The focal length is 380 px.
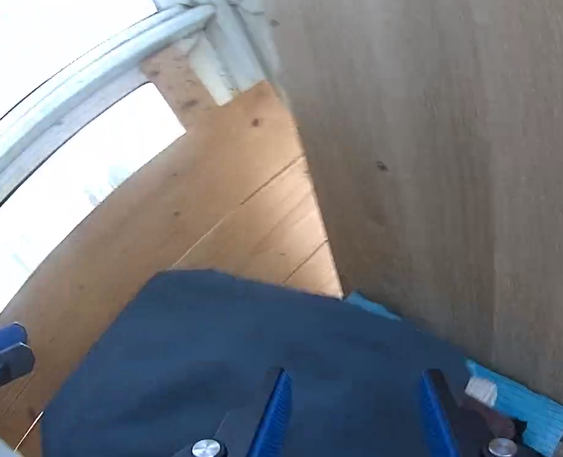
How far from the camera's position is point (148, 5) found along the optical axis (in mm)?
328

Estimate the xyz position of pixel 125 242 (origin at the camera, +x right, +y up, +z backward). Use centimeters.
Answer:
(-13.0, -0.8, -29.2)

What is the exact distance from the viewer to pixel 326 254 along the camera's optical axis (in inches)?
15.66

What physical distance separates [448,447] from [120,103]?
34.1cm

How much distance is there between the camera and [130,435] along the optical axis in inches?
6.37

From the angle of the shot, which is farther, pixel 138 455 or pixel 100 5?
pixel 100 5

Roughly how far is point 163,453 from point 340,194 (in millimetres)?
249

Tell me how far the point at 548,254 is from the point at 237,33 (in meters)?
0.324

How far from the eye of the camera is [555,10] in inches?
4.77

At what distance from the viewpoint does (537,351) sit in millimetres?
214

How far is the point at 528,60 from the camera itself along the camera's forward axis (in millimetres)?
147

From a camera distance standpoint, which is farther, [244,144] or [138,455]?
[244,144]

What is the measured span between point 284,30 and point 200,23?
89 millimetres

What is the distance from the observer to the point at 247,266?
352 millimetres

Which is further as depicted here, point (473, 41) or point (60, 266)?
point (60, 266)

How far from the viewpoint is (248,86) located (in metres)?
0.346

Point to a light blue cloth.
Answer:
(529, 409)

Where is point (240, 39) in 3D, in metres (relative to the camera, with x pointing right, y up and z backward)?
(-0.047, 0.185, -0.334)
